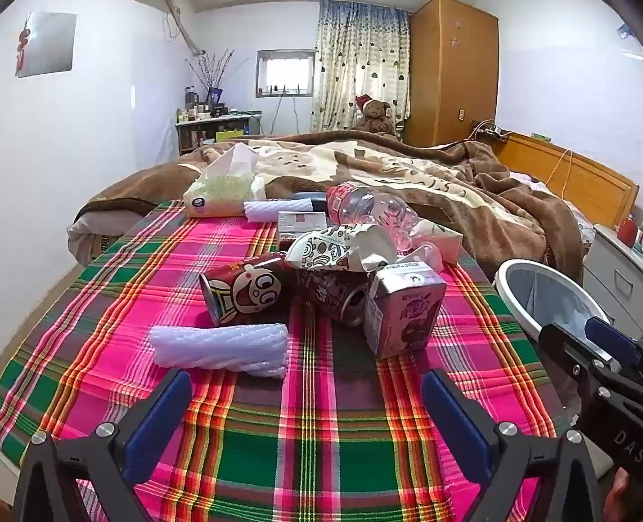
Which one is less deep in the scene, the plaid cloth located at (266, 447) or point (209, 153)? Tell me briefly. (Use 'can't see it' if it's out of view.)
The plaid cloth located at (266, 447), I think.
